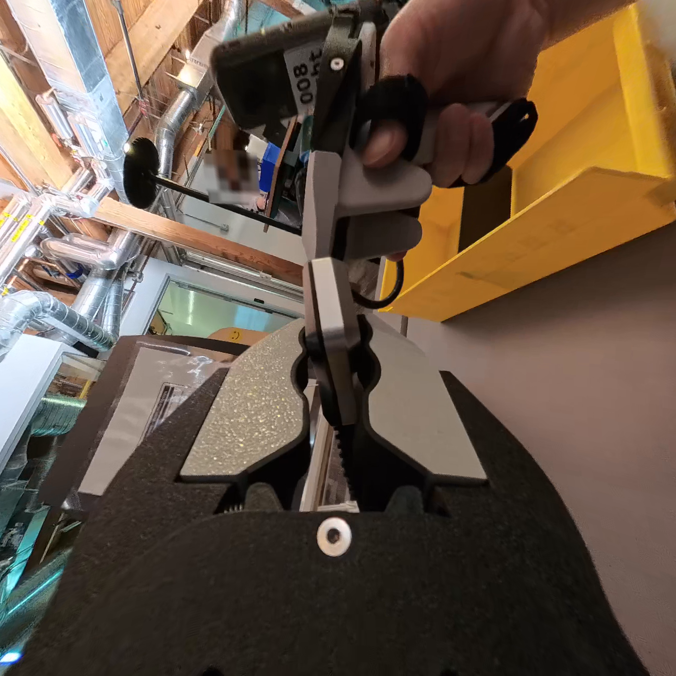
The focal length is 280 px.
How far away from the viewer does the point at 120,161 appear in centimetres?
271.3

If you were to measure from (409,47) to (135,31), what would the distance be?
5443mm

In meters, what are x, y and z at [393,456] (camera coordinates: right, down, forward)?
(0.013, 0.028, 0.067)

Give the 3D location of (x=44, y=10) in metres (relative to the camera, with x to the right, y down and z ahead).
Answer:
(-1.734, -1.936, 1.674)

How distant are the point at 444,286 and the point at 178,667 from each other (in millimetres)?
341

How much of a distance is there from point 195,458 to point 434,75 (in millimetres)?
199

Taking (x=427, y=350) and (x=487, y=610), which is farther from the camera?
(x=427, y=350)

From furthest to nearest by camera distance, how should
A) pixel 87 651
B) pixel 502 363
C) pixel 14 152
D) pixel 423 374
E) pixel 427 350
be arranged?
pixel 14 152
pixel 427 350
pixel 502 363
pixel 423 374
pixel 87 651

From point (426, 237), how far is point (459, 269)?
0.213 m

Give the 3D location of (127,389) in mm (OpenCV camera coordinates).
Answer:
(-314, 78, 424)

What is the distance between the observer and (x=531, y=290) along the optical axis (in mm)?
305

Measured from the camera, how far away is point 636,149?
19.6 cm

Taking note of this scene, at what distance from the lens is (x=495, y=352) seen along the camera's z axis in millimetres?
327

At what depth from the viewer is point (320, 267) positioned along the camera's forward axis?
10.5 centimetres

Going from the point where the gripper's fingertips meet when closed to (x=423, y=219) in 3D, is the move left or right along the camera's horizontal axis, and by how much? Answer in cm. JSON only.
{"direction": "right", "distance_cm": 14.8}

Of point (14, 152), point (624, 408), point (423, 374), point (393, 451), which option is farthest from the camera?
point (14, 152)

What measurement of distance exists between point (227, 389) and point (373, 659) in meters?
0.066

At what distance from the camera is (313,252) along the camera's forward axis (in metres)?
0.135

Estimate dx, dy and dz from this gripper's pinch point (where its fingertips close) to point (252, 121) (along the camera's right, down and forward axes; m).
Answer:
(-0.060, -0.147, 0.060)

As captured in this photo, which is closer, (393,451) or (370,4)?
(393,451)

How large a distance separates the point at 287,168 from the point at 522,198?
235.3 cm

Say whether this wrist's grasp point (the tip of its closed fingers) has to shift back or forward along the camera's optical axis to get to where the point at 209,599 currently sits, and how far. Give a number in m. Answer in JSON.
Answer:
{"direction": "back", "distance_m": 0.102}

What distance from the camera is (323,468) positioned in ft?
1.280

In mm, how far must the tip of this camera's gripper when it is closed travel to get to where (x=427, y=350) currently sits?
348

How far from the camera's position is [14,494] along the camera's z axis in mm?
2632

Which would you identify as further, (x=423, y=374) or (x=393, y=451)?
(x=423, y=374)

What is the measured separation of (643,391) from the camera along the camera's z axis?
0.645 ft
